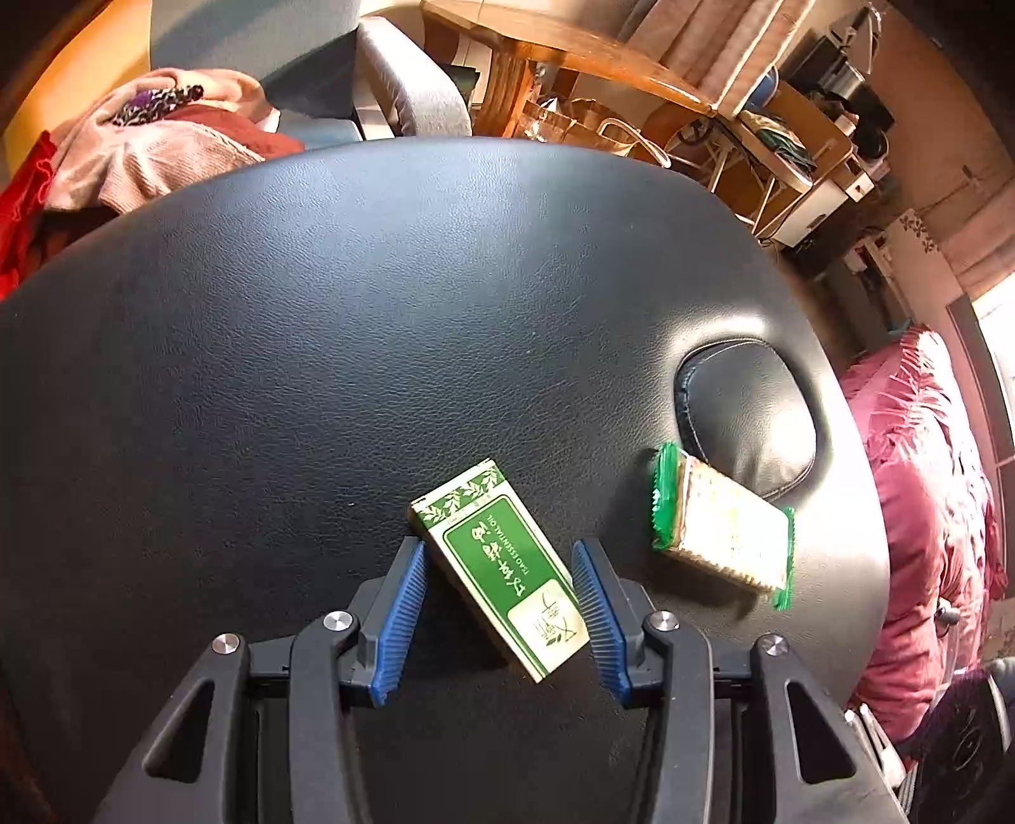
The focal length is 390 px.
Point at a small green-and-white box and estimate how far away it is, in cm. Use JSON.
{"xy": [474, 521], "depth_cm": 11.7}
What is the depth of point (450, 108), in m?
0.272
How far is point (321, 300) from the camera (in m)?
0.159
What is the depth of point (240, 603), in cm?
11.3
